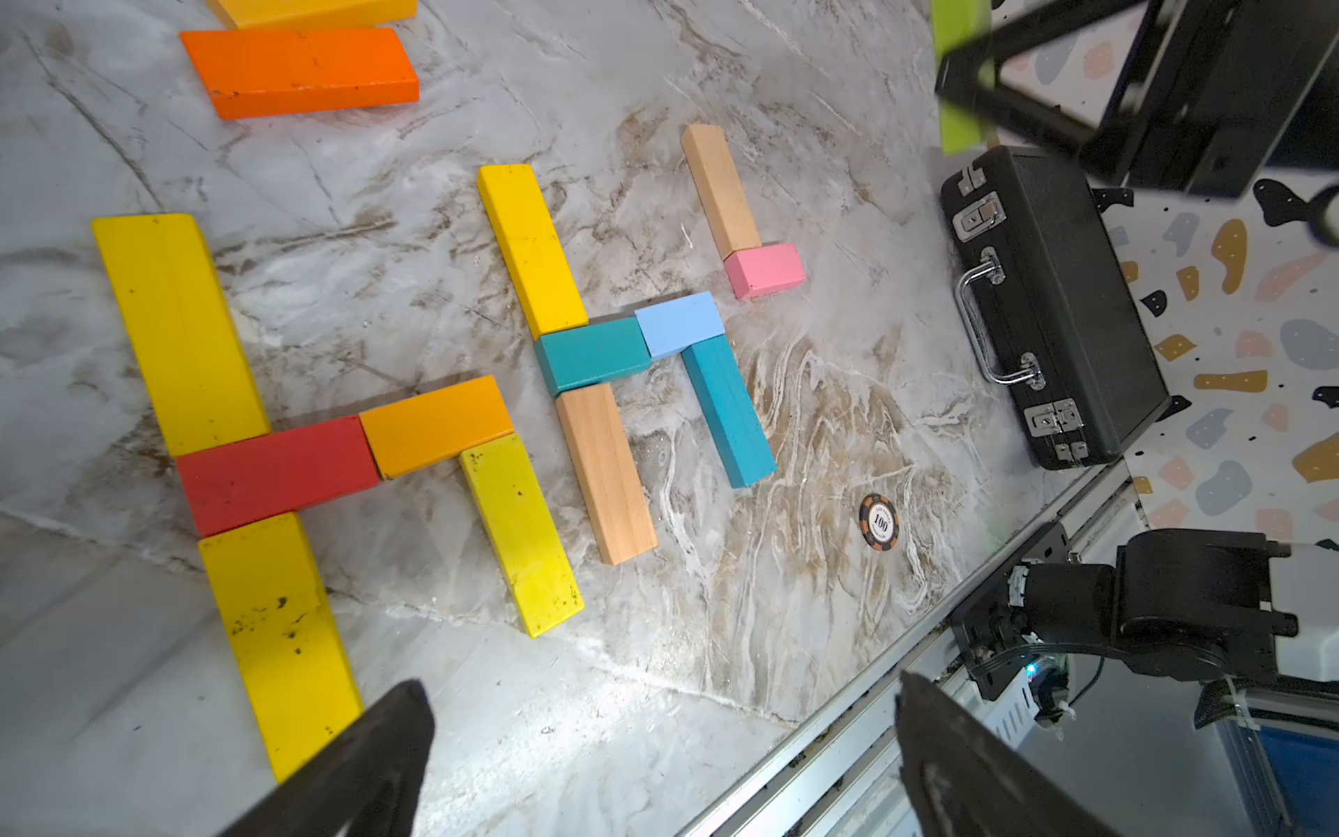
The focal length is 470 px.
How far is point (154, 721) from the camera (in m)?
0.169
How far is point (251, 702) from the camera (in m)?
0.181
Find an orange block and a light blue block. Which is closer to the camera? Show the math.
Orange block: at (267, 71), depth ≈ 21.4 cm
Light blue block: at (708, 358), depth ≈ 29.6 cm
Comparison: 21.4 < 29.6
Closer to the camera: orange block
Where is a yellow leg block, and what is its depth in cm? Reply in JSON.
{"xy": [267, 585], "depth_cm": 17.9}
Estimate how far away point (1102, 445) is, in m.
0.429
